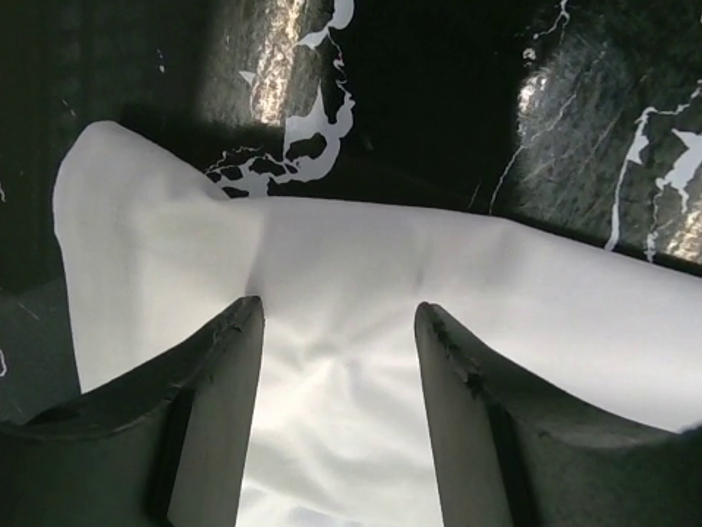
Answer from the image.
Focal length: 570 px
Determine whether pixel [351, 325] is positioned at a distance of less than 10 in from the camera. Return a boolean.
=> True
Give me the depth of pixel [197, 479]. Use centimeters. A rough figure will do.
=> 9
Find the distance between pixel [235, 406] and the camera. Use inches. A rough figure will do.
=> 5
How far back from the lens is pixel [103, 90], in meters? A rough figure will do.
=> 0.15
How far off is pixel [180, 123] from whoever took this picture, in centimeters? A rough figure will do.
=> 15
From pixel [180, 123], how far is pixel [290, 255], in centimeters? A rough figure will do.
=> 5
